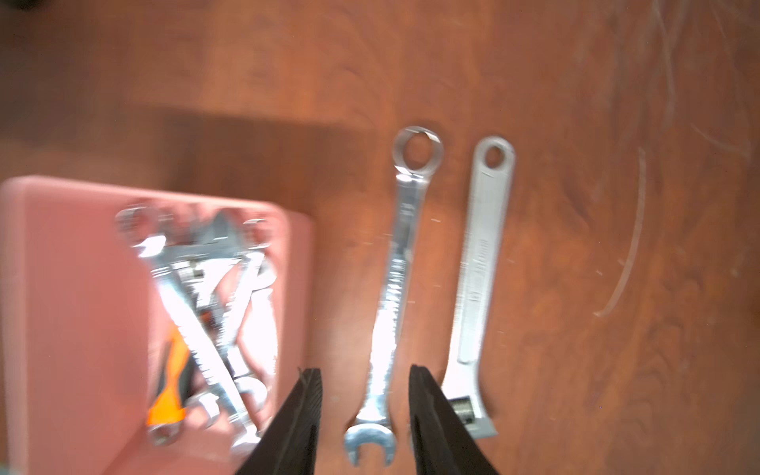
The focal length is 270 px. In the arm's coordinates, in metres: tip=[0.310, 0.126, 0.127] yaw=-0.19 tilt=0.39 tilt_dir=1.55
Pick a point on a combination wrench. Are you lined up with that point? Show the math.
Combination wrench: at (397, 263)
Where the gripper would land: (383, 292)
Gap right in the image ≈ 0.011 m
Gap up in the image ≈ 0.021 m
Image right, in the arm's axes = (cos(yaw), sin(yaw)) = (cos(-0.19), sin(-0.19)) = (0.982, -0.189)
Image up, in the arm's axes = (-sin(yaw), cos(yaw)) = (0.189, 0.982)
Move = gap right × image right + gap up × image up = 0.011 × (0.982, -0.189) + 0.021 × (0.189, 0.982) = (0.015, 0.019) m
New position = tip + move = (0.310, 0.126) + (0.015, 0.019) = (0.325, 0.145) m
Distance to move = √(0.015² + 0.019²) = 0.024 m
Lined up (within 0.02 m)? 0.024 ≥ 0.02, so no
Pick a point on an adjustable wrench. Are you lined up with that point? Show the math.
Adjustable wrench: at (477, 263)
Where the gripper would land: (383, 292)
Gap right in the image ≈ 0.070 m
Gap up in the image ≈ 0.024 m
Image right, in the arm's axes = (cos(yaw), sin(yaw)) = (cos(-0.19), sin(-0.19)) = (0.982, -0.189)
Image up, in the arm's axes = (-sin(yaw), cos(yaw)) = (0.189, 0.982)
Move = gap right × image right + gap up × image up = 0.070 × (0.982, -0.189) + 0.024 × (0.189, 0.982) = (0.073, 0.010) m
New position = tip + move = (0.310, 0.126) + (0.073, 0.010) = (0.383, 0.136) m
Distance to move = √(0.073² + 0.010²) = 0.074 m
Lined up (within 0.02 m)? 0.074 ≥ 0.02, so no
